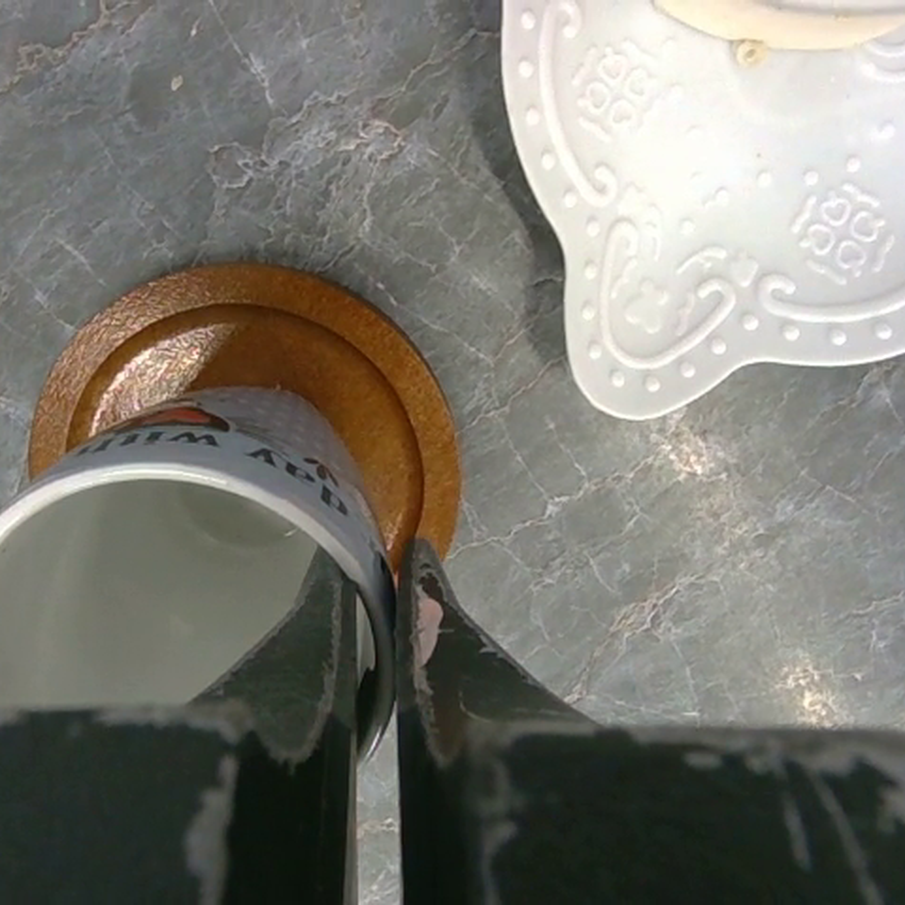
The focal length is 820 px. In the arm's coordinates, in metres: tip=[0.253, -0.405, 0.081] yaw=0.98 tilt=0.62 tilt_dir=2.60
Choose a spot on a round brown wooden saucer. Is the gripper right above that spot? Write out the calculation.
Round brown wooden saucer: pixel (227, 325)
Spot straight below the gripper: (390, 470)
Error right in the image ~ -0.039 m
Error up in the image ~ 0.037 m
Image right, in the arm's axes = (cos(yaw), sin(yaw)) = (cos(0.98), sin(0.98)) = (0.557, 0.830)
Image up, in the arm's axes = (-sin(yaw), cos(yaw)) = (-0.830, 0.557)
Move = error right * image right + error up * image up = -0.039 * (0.557, 0.830) + 0.037 * (-0.830, 0.557) = (-0.052, -0.012) m
Goal = tip + move = (0.253, -0.405) + (-0.052, -0.012) = (0.201, -0.417) m
Length of the move = sqrt((-0.052)**2 + (-0.012)**2) = 0.053 m
Lined up (within 0.02 m)? 0.053 >= 0.02, so no
